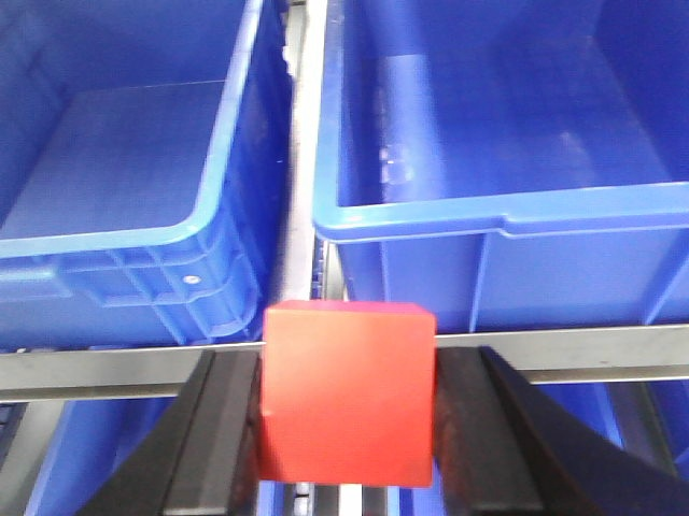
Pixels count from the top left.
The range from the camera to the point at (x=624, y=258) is 32.5 cm.
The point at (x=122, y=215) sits 53.6 cm from the camera.
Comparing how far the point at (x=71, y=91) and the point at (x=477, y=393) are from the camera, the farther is the point at (x=71, y=91).
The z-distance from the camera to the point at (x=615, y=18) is 60.3 cm.
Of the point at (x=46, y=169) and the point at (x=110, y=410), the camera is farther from the point at (x=110, y=410).
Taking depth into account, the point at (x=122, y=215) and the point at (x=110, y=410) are 64.6 cm apart.
